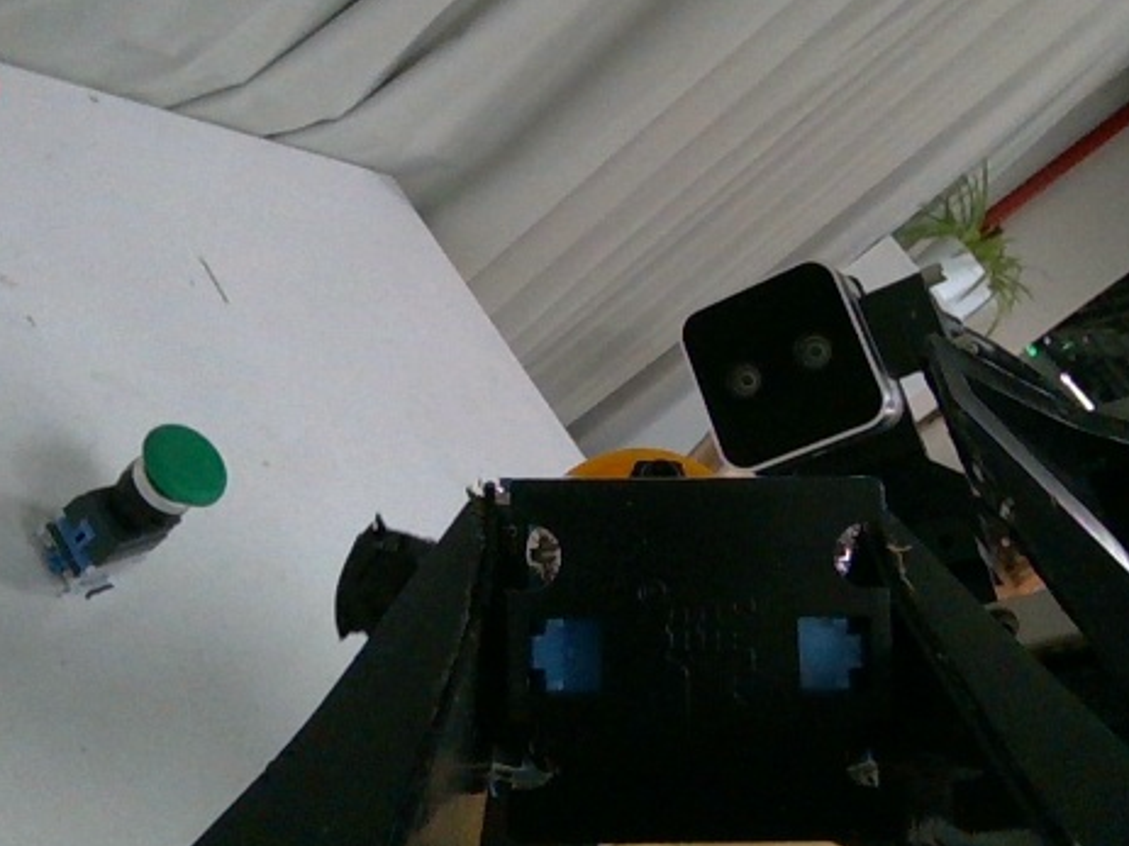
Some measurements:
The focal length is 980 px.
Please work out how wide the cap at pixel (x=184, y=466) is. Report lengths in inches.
About 1.2 inches.
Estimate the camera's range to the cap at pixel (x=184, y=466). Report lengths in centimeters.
38.7 centimeters from the camera.
